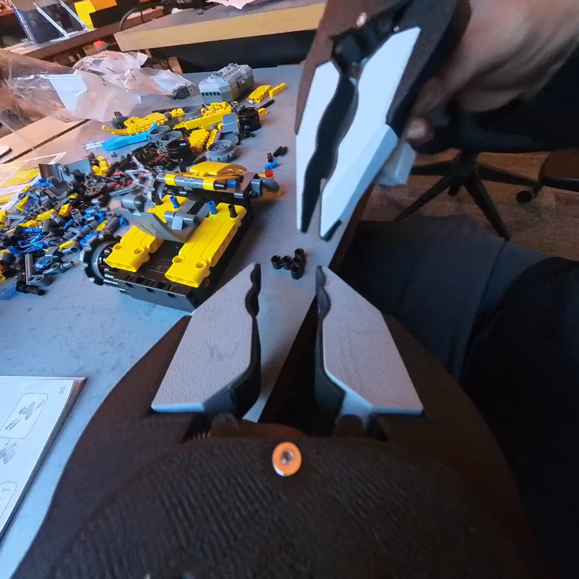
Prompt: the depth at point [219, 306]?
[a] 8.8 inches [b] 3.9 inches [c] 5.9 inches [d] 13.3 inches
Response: [b]

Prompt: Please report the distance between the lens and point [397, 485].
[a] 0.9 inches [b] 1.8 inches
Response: [b]

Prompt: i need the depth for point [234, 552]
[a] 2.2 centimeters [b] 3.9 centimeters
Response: [b]

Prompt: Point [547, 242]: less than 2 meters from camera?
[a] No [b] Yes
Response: [b]

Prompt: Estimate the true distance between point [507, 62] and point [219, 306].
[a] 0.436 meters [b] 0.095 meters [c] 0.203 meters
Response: [c]

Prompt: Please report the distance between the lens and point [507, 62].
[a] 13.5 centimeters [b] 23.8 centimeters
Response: [a]

